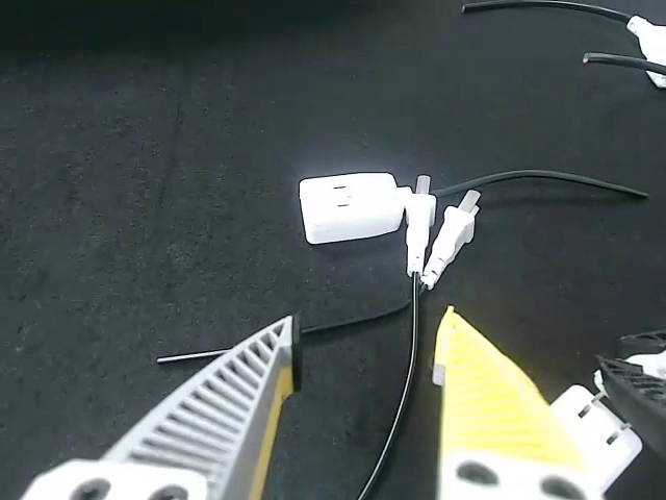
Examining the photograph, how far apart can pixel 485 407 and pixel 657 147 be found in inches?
10.05

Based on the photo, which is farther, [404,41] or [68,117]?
[404,41]

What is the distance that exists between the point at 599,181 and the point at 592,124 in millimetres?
49

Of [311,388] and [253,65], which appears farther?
[253,65]

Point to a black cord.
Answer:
[401, 397]

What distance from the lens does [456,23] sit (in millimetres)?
340

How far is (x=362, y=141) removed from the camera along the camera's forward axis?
0.915ft

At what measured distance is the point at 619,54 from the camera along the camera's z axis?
31.8 centimetres

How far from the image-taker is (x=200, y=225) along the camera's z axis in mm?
249

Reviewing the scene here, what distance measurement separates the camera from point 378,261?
0.767ft

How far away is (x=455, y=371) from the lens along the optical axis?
105 millimetres

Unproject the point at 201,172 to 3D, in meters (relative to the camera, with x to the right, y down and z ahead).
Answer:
(-0.069, -0.041, 0.269)

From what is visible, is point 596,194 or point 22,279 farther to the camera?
point 596,194

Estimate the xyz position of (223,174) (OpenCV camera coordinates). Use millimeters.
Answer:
(-56, -40, 267)

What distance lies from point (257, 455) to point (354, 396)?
0.110 meters

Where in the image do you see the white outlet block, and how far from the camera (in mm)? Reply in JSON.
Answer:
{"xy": [350, 208], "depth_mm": 229}

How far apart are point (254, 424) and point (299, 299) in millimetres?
132

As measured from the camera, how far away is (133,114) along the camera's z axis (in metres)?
0.296

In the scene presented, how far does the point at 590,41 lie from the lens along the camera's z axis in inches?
12.85
